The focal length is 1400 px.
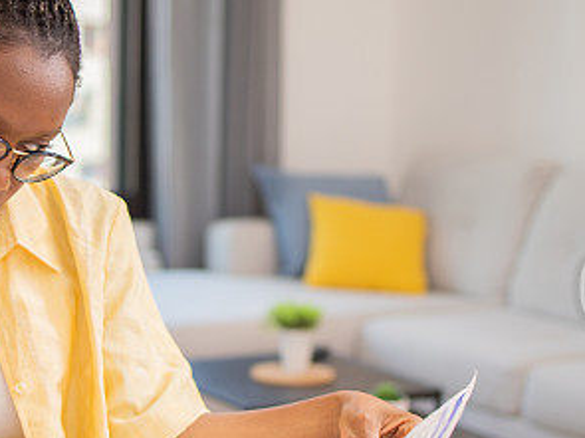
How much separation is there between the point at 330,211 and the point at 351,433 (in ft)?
11.3

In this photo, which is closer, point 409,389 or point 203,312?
point 409,389

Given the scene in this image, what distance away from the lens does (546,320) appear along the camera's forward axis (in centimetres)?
427

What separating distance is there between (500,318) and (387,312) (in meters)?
0.34

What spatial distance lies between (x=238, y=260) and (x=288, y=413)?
3466mm

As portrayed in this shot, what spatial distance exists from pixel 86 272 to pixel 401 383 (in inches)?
80.2

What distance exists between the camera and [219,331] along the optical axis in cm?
407

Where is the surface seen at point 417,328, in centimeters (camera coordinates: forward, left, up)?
(405, -36, -32)

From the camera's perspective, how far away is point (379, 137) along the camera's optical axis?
5510 millimetres

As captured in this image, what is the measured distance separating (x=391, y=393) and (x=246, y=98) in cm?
232

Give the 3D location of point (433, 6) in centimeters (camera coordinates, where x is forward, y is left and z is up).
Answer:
(529, -52, 79)

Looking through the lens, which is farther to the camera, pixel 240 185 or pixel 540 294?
pixel 240 185

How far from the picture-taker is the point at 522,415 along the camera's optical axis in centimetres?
362

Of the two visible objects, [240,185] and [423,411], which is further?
[240,185]

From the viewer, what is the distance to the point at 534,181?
4566mm

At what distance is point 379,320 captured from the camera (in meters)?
4.24

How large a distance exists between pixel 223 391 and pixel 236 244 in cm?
161

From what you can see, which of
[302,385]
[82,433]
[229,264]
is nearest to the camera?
[82,433]

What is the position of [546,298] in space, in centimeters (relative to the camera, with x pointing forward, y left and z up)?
(431, -78, -24)

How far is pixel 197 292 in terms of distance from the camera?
4.46 metres

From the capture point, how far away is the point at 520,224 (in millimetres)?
4521

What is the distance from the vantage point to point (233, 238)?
4.88m

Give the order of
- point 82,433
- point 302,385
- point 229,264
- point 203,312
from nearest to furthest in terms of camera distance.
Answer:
point 82,433
point 302,385
point 203,312
point 229,264
